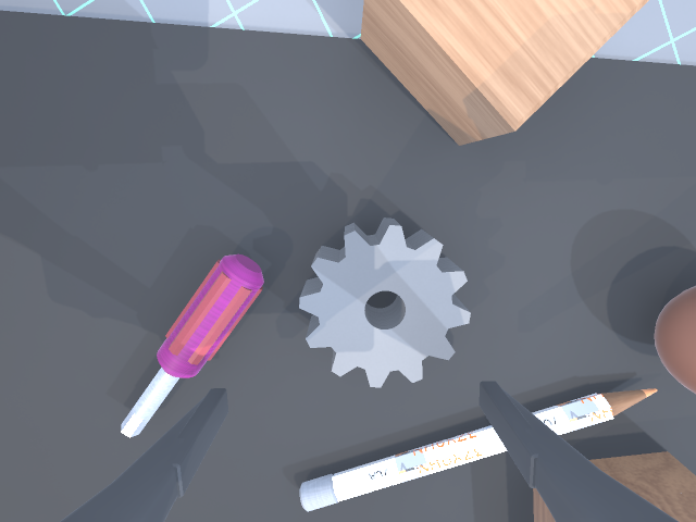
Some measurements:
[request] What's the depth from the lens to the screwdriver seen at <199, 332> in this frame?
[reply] 0.13 meters
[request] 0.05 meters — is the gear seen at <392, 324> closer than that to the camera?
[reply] no
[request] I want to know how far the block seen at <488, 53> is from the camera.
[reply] 0.08 meters
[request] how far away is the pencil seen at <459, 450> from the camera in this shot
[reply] 0.14 meters
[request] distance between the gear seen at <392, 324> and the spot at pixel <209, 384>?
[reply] 0.08 meters
